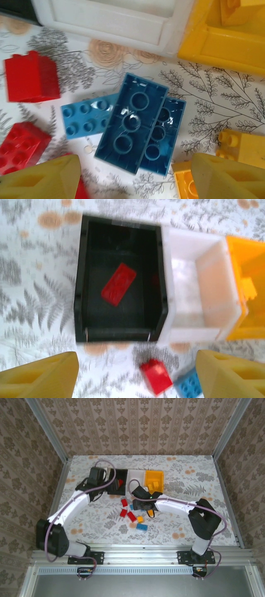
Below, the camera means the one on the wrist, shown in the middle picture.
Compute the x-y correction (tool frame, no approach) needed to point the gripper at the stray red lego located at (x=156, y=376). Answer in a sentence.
The gripper is lined up with the stray red lego located at (x=156, y=376) once it moves 31 millimetres to the right and 133 millimetres down.
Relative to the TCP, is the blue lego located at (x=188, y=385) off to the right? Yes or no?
yes
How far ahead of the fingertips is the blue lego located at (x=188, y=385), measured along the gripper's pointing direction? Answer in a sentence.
Looking down the gripper's axis, the fingertips are behind the blue lego located at (x=188, y=385) by 98 millimetres.
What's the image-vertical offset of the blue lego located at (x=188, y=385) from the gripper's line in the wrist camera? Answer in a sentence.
In the wrist camera image, the vertical offset of the blue lego located at (x=188, y=385) from the gripper's pointing line is 162 millimetres down.
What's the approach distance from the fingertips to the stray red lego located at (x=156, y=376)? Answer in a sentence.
The approach depth from the fingertips to the stray red lego located at (x=156, y=376) is about 92 millimetres.
